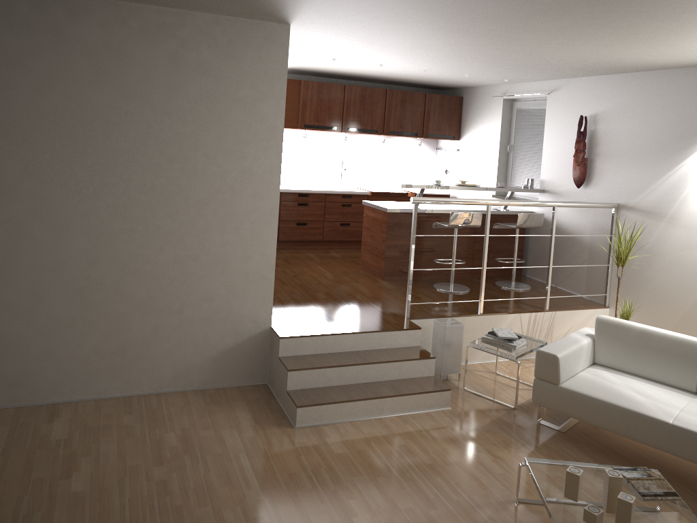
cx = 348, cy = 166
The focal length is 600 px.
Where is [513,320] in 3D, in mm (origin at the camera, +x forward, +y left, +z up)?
(5567, -1542, -1441)

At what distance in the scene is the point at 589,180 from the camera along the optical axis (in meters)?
6.34

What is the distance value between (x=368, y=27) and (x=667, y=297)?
366 cm

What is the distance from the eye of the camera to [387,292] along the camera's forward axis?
5.97 meters

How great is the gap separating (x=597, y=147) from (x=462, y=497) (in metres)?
4.06

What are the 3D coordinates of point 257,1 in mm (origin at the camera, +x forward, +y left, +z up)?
(3810, 581, 1055)

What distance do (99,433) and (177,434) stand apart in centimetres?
48

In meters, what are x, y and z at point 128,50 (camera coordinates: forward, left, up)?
(4.15, 1.53, 0.81)

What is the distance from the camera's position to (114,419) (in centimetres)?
395

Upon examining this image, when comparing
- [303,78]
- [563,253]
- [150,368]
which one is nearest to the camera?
[150,368]

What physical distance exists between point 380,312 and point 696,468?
2516 millimetres

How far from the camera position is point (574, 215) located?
257 inches

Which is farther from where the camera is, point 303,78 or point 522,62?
point 303,78

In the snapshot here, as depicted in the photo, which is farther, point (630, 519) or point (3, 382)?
point (3, 382)

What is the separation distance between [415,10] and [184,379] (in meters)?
3.14

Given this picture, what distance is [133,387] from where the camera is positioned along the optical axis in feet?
14.2

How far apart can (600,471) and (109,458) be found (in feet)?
9.14

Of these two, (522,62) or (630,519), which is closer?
(630,519)

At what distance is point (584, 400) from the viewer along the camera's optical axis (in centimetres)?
396

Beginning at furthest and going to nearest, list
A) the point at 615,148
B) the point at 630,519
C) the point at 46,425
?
the point at 615,148 > the point at 46,425 > the point at 630,519

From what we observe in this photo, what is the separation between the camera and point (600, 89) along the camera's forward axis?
20.5 ft

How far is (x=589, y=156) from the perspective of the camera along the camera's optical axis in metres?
6.34

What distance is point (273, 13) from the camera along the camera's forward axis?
4.19 m
